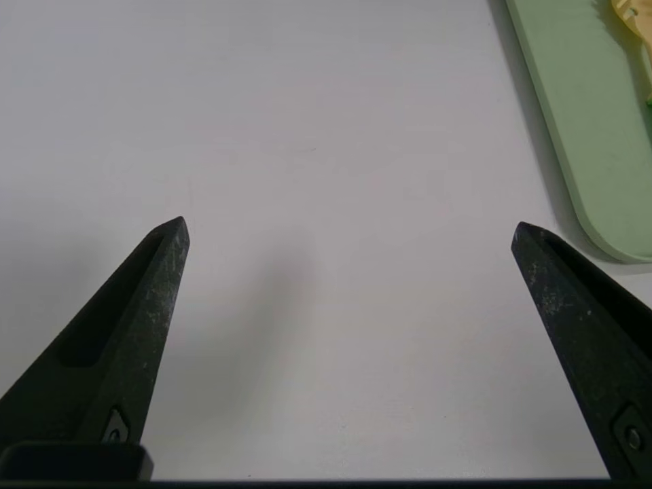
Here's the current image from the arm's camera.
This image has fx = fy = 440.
The difference in camera distance, the point at column 611, row 87 minus the point at column 329, row 248, is 2.0 in.
Given the point at column 102, row 409 and the point at column 432, row 244, the farther one from the lens is the point at column 432, row 244.
As the crow flies, the point at column 611, row 87 to the point at column 387, row 172 is 6.6 in.
Along the camera's viewing axis, the point at column 621, row 437 is 3.3 in out.
The vector from the point at column 432, row 244 to the point at column 621, row 437 has a length of 6.6 in.
